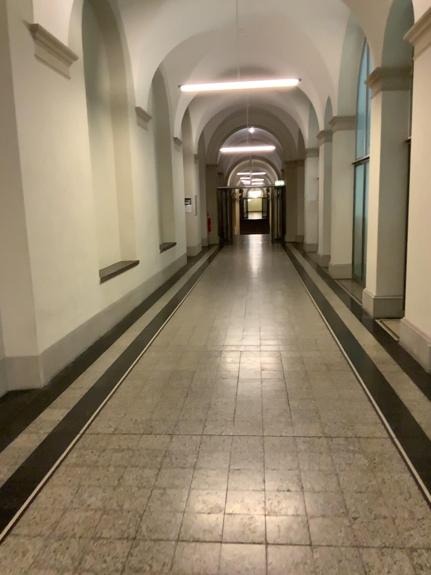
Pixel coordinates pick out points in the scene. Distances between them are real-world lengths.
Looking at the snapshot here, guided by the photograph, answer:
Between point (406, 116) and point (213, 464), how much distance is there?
3.83 m

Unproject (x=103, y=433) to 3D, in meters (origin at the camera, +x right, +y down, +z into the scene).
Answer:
(-0.75, 1.03, 3.20)

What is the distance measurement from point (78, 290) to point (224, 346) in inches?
63.7

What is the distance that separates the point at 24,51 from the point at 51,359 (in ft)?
8.72

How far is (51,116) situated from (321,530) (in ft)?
13.2

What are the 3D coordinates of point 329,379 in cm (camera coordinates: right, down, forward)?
(98, 84, 403)

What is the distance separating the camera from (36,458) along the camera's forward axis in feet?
9.49

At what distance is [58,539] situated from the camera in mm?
2178

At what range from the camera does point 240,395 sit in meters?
3.78

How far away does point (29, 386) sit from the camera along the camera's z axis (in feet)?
13.5

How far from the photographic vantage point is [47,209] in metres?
4.33

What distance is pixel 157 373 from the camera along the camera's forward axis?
4309 millimetres

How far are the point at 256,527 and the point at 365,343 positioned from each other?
3070 mm

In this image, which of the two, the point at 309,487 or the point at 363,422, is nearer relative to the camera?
the point at 309,487

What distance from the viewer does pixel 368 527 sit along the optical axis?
221 centimetres

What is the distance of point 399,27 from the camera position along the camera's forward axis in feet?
14.6

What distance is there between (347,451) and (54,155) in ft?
11.7

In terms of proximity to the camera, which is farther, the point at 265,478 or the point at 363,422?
the point at 363,422

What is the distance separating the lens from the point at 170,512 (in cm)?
235

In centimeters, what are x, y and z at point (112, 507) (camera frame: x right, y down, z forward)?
(-52, 115, 240)
